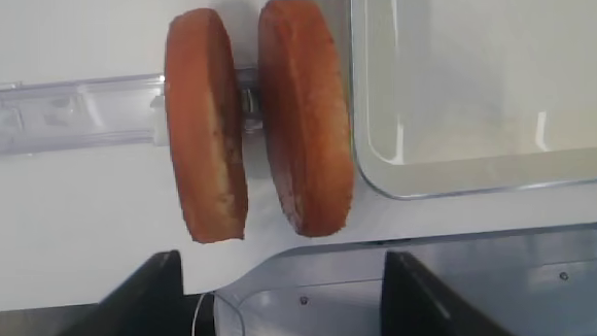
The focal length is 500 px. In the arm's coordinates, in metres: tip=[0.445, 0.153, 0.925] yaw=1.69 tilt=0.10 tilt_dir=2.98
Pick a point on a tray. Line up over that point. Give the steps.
Tray: pixel (485, 65)
Going straight down, the gripper lands at: (273, 160)
Error right in the picture ≈ 0.112 m
Error up in the picture ≈ 0.033 m
Picture right, in the arm's axes = (cos(yaw), sin(yaw)) = (cos(1.69), sin(1.69)) = (-0.119, 0.993)
Picture up, in the arm's axes = (-sin(yaw), cos(yaw)) = (-0.993, -0.119)
Move = error right × picture right + error up × picture up = 0.112 × (-0.119, 0.993) + 0.033 × (-0.993, -0.119) = (-0.046, 0.107) m
Goal = tip + move = (0.445, 0.153) + (-0.046, 0.107) = (0.399, 0.260) m
Distance to move = √((-0.046)² + 0.107²) = 0.116 m
Already lined up (within 0.02 m)? 0.116 ≥ 0.02, so no
